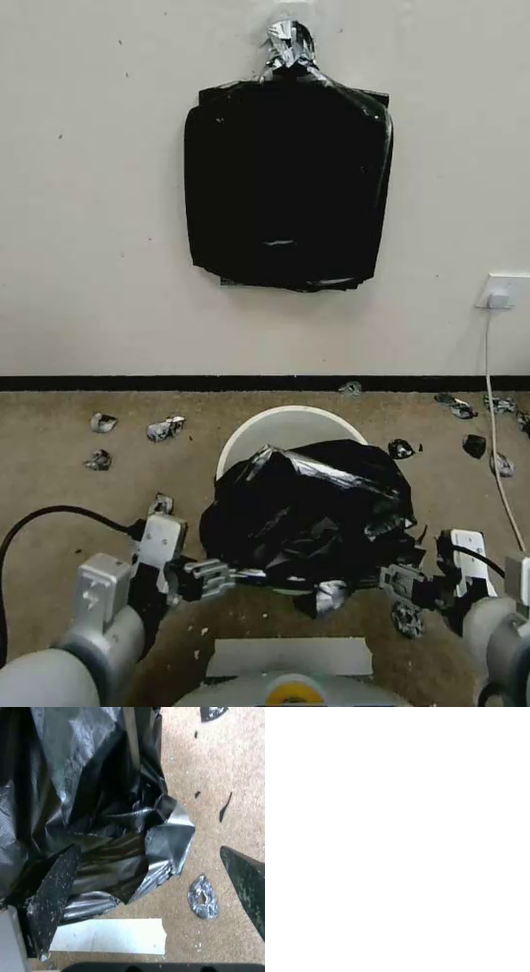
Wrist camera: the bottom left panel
### Quick check: width of the silvery scrap located at (203, 897) (cm)? Number only.
5.5

### how far away is the silvery scrap located at (203, 897) from the camera in this shot
In cm, please. Number only.
37.3

